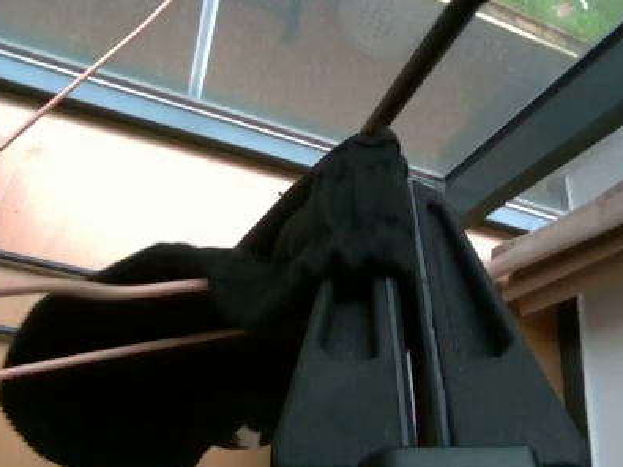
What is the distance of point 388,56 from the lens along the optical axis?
1281 millimetres

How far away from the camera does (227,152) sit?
4.896ft

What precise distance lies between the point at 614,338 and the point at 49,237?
149.7cm

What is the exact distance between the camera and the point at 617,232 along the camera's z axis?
4.045 feet

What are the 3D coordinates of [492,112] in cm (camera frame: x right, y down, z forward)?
(51.1, -33.9, 138.6)

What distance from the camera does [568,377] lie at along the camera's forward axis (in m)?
1.489

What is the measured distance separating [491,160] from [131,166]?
992 mm

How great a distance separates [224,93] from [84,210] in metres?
0.499

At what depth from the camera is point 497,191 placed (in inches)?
54.14

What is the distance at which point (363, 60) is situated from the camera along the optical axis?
1.287m

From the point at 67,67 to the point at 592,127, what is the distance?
1324 millimetres

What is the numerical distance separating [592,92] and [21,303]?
135.6 cm

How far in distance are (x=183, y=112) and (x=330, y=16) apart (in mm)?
517

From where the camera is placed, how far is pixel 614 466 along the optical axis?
4.182 ft

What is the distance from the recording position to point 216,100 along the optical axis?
1514 millimetres

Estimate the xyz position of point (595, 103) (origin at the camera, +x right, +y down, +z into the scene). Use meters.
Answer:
(0.628, -0.288, 1.066)

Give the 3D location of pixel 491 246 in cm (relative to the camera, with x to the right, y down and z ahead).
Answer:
(58.7, 4.4, 161.8)

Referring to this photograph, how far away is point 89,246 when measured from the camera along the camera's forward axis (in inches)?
50.14
